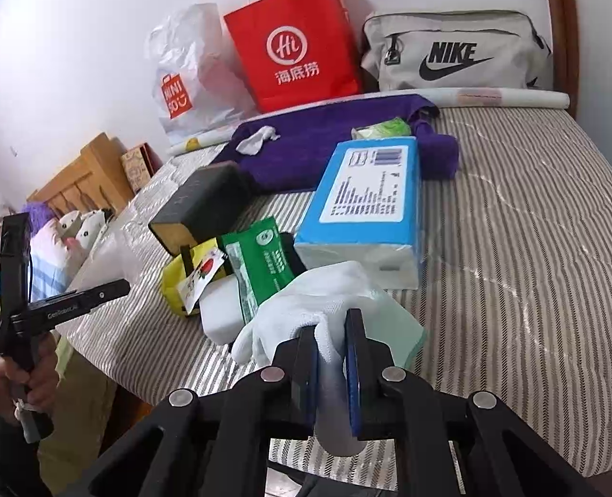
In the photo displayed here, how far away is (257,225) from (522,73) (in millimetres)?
531

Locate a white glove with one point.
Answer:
(312,313)

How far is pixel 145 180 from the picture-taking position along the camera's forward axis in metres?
0.965

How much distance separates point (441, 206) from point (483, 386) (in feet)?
0.609

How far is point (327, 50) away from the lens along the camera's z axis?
479mm

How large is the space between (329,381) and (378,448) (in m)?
0.103

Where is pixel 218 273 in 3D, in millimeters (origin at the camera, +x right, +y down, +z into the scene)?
(-80, 23, 259)

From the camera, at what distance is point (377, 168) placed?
9.95 inches

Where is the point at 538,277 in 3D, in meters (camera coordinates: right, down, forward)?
(0.191, 0.025, 0.187)

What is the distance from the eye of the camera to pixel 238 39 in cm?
49.6

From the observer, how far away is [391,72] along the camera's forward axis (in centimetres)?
45.6

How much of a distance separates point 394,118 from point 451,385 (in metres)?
0.360

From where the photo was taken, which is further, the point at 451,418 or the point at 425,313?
the point at 425,313

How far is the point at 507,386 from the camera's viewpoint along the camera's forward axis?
148 mm

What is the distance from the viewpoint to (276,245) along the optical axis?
0.261 metres

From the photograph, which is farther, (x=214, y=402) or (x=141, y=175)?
(x=141, y=175)

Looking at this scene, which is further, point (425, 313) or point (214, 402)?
point (425, 313)

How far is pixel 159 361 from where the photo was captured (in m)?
0.257
